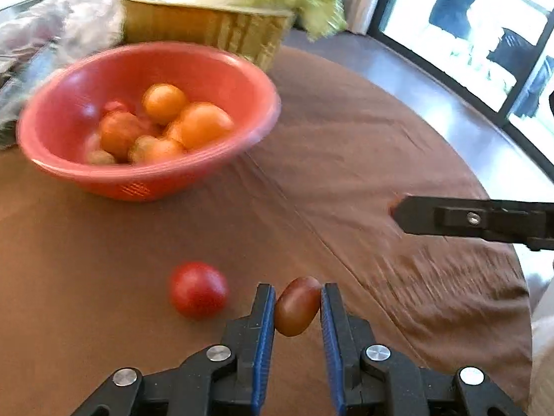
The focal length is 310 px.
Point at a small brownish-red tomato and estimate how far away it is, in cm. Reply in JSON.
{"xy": [298, 306], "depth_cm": 11.5}
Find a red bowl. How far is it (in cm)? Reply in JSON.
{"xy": [72, 165], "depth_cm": 13.0}
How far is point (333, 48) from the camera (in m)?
1.984
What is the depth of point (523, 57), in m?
1.513
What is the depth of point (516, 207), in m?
0.103
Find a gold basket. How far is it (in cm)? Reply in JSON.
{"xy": [207, 26], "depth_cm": 25.3}
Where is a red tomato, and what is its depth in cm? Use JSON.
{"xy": [198, 289], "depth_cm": 14.2}
